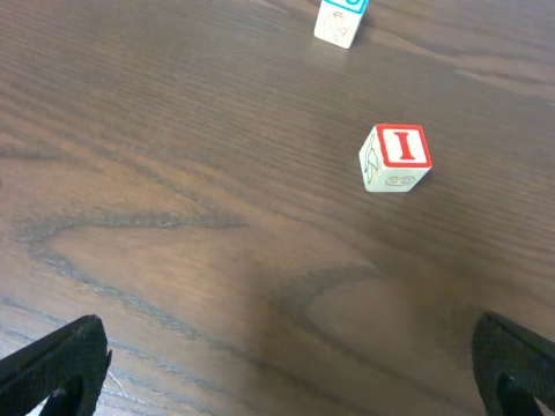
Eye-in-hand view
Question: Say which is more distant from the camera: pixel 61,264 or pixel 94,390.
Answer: Pixel 61,264

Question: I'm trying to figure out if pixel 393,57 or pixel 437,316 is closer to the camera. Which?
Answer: Pixel 437,316

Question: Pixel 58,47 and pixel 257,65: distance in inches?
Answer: 5.2 in

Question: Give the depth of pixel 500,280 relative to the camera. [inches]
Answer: 8.6 in

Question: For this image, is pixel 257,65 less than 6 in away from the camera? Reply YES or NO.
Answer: NO

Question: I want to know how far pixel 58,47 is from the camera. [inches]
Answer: 9.8 in

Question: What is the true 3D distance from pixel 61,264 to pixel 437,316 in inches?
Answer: 7.9 in

